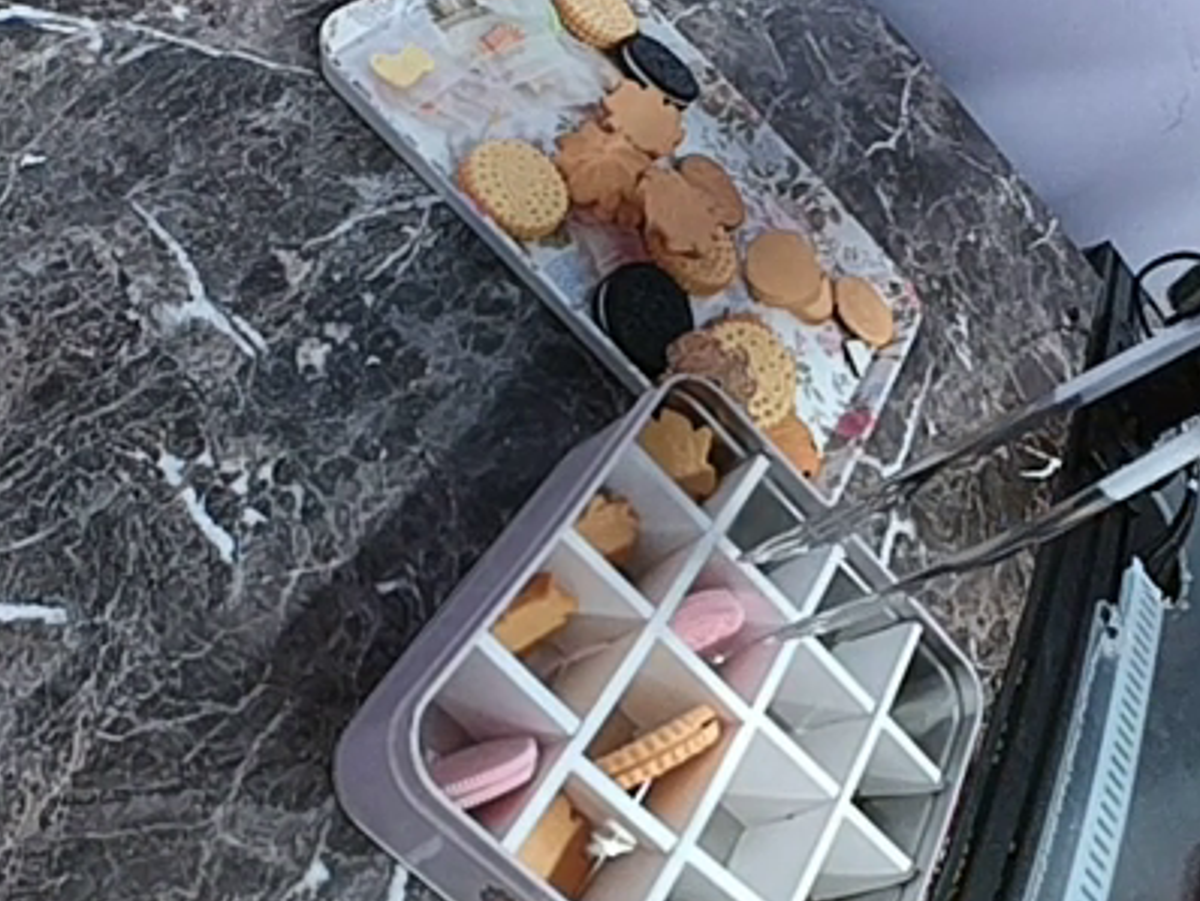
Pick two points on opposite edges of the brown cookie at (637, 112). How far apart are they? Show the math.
Physical size: about 4.0 cm
Edges: (611, 94), (680, 143)
Size in pixels = sqrt((680 - 611)^2 + (143 - 94)^2) = 85 px
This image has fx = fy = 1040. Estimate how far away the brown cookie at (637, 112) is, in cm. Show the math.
Depth = focal length * physical size / size in pixels = 1040 * 4.0 / 85 = 48.9 cm
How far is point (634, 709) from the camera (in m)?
0.317
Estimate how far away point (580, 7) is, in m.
0.490
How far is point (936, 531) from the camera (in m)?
0.501
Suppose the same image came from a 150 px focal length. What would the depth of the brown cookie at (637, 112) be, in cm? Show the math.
Depth = focal length * physical size / size in pixels = 150 * 4.0 / 85 = 7.1 cm
